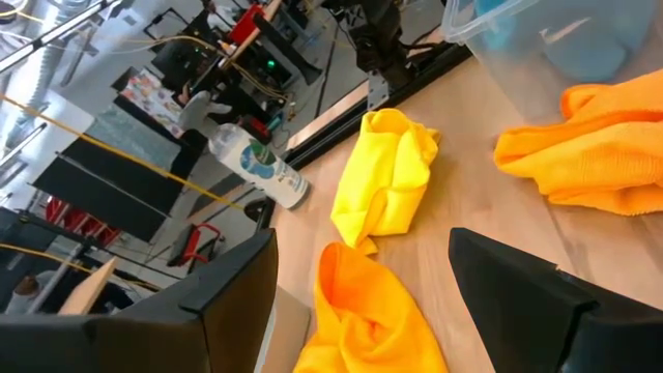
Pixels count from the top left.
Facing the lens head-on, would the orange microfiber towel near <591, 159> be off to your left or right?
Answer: left
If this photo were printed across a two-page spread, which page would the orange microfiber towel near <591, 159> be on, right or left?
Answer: right
